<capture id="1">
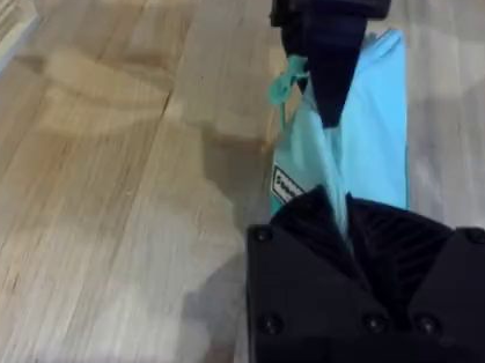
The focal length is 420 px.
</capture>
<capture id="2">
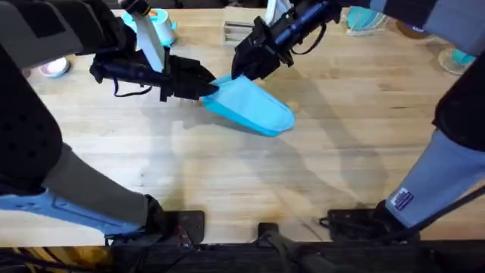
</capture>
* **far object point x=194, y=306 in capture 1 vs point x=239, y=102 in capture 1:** Point x=239, y=102 in capture 1
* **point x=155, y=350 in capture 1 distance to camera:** 0.263 meters
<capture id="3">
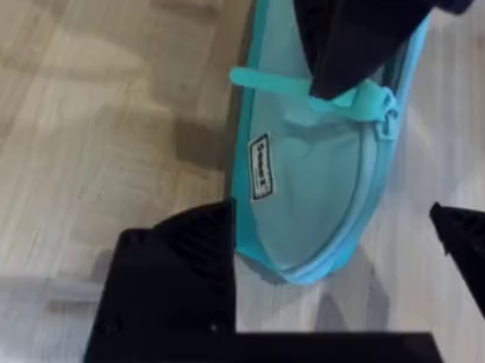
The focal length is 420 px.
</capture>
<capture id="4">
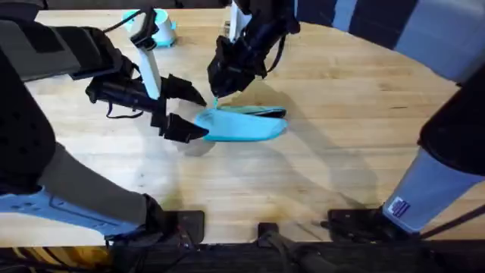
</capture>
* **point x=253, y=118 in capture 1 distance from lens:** 0.366 meters
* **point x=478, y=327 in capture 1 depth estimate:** 0.115 meters
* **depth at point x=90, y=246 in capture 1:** 0.285 meters
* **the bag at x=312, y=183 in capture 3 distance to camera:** 0.198 meters
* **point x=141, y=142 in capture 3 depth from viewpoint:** 0.249 meters
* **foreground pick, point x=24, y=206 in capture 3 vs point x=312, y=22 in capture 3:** Point x=312, y=22 in capture 3
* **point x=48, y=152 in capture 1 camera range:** 0.310 meters
